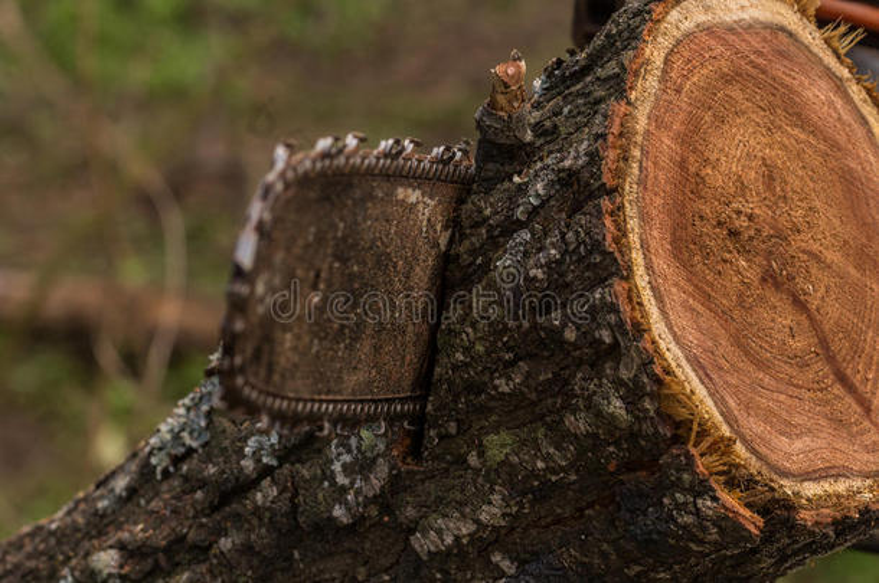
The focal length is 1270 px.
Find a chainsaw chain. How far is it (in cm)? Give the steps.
Position in the image: (260, 225)
Edge pixels: (268, 423), (363, 136)
Span in pixels = √((363 - 268)² + (423 - 136)²) = 302 px
Physical span ≈ 9.0 cm
Depth = focal length · physical span / span in pixels = 1270 · 9.0 / 302 = 37.8 cm
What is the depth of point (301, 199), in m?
0.368
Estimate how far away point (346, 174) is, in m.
0.380
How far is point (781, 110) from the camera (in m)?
0.434
